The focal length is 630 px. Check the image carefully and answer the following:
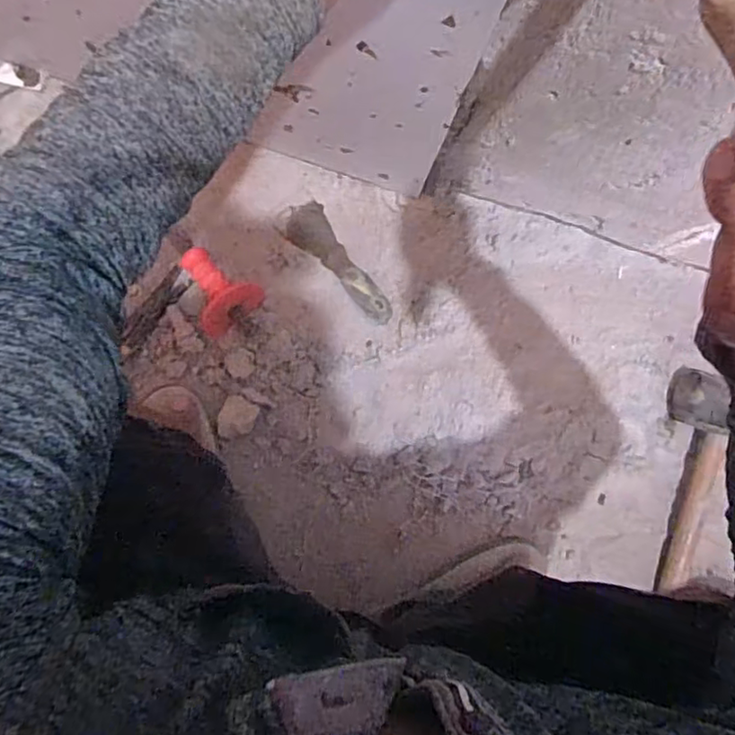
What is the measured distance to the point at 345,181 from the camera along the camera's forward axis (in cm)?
79.3

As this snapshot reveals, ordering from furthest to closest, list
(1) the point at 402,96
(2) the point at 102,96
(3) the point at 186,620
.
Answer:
(1) the point at 402,96 → (2) the point at 102,96 → (3) the point at 186,620

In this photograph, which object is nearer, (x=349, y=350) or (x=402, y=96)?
(x=402, y=96)

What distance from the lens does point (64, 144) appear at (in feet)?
0.980

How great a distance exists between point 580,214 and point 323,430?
15.84 inches

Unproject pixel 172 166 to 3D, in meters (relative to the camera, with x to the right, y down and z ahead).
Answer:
(-0.100, -0.103, 0.323)

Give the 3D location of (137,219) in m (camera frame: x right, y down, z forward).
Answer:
(-0.120, -0.077, 0.325)

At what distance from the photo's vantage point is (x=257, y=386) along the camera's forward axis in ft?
2.483

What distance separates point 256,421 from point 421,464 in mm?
207

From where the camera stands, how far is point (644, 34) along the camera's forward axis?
41.9 cm

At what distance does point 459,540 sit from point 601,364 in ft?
0.953

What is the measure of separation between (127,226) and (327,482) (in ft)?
1.634

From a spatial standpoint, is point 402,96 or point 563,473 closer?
point 402,96

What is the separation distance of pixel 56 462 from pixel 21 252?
107 millimetres

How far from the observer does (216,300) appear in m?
0.725

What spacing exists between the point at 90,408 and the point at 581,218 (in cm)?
64.5

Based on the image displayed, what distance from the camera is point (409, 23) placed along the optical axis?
45.6 centimetres

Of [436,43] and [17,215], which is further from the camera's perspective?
[436,43]

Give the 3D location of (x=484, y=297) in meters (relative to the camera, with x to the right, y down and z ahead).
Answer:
(0.152, -0.090, 0.811)

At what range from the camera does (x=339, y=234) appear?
77.9 cm

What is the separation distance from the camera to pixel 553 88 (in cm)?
50.8

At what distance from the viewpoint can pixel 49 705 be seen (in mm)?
181

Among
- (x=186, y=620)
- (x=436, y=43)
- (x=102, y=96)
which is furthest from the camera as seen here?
(x=436, y=43)
